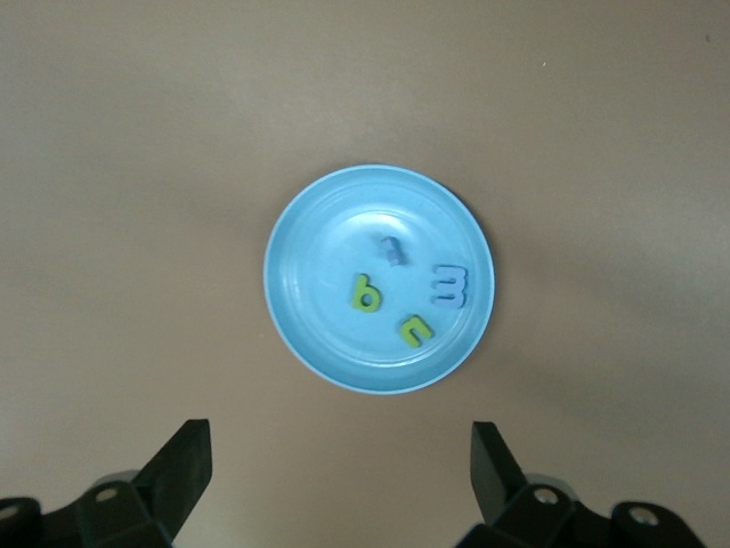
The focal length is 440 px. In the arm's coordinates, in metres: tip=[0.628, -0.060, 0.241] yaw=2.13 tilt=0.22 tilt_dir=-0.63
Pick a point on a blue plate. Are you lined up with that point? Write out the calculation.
Blue plate: pixel (379, 268)
Going straight down, the gripper lands at: (411, 303)
Offset right in the image: about -0.028 m
Offset up in the image: about 0.032 m
Image right, in the arm's axes = (cos(yaw), sin(yaw)) = (cos(2.13), sin(2.13)) = (-0.531, 0.848)
Image up, in the arm's axes = (-sin(yaw), cos(yaw)) = (-0.848, -0.531)
Move = offset right * image right + offset up * image up = -0.028 * (-0.531, 0.848) + 0.032 * (-0.848, -0.531) = (-0.012, -0.041) m
Goal = tip + move = (0.628, -0.060) + (-0.012, -0.041) = (0.616, -0.101) m
Length of the move = sqrt((-0.012)^2 + (-0.041)^2) = 0.043 m
Lined up (within 0.02 m)? 0.043 >= 0.02, so no
